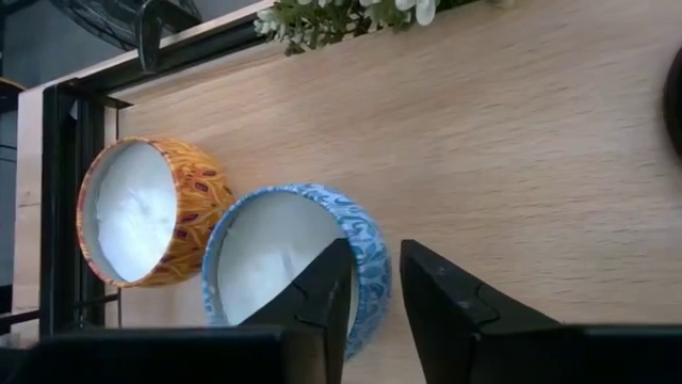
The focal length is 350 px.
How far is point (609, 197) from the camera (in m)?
0.10
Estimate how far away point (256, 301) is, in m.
0.12
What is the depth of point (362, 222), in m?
0.10
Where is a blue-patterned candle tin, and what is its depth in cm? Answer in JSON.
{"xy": [358, 227], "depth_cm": 10.1}
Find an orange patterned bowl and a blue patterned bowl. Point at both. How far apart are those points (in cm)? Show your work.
Orange patterned bowl: pixel (155, 196), depth ≈ 13.1 cm
Blue patterned bowl: pixel (282, 223), depth ≈ 11.3 cm
Difference in the image plane ≈ 5.3 cm
Depth difference = 13.1 - 11.3 = 1.8 cm
Straight-line distance = √(difference in the image plane² + depth difference²) = √(5.3² + 1.8²) = 5.6 cm
